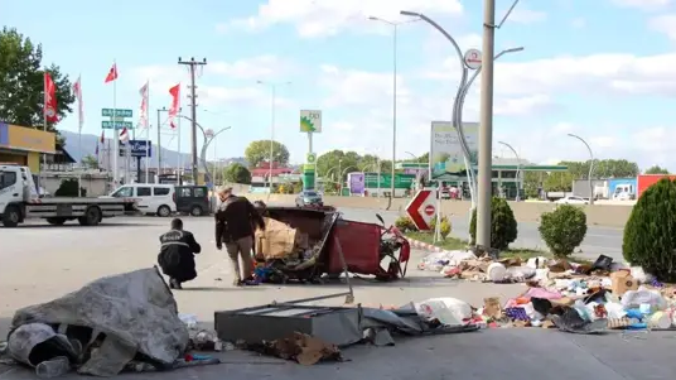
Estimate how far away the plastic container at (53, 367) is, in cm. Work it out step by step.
Endpoints: (35, 373), (70, 363)
Physical span ≈ 31.5 cm
Span in the image = √((70 - 35)² + (373 - 363)²) = 36 px
Focal length ≈ 830 px
Depth = focal length × physical span / span in the image = 830 × 31.5 / 36 = 726.2 cm
